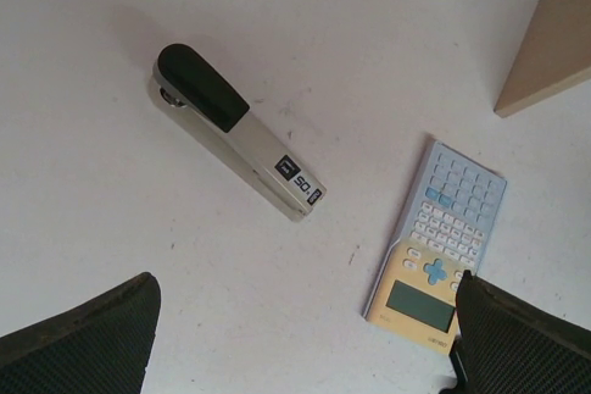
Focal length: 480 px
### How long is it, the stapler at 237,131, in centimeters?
14.2 cm.

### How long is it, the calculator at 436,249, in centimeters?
15.8 cm.

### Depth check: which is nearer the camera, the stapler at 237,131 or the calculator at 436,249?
The stapler.

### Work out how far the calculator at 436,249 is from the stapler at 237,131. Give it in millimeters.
185 mm.

